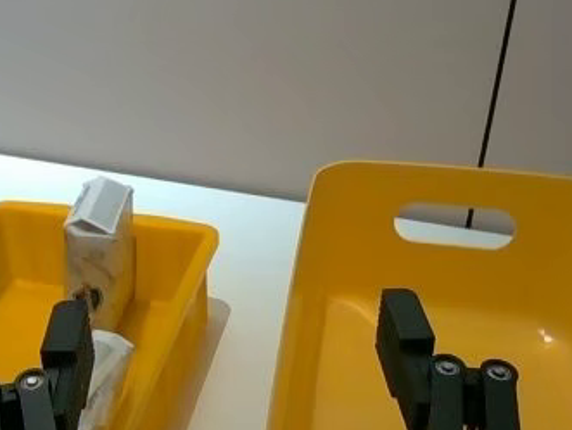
The camera sees the surface at (491, 254) at a depth of 496 mm.
The camera sees the surface at (254, 365) at a depth of 466 mm.
Along the camera's viewing axis, the surface at (424, 358) is 167 mm out.
Looking through the camera, the surface at (97, 75) is about 644 mm away.
Along the camera's viewing axis, the surface at (161, 75) is 630 mm out.
The range from the camera to the surface at (230, 49) is 603 mm.
The z-distance from the camera to the surface at (394, 247) is 500 mm.
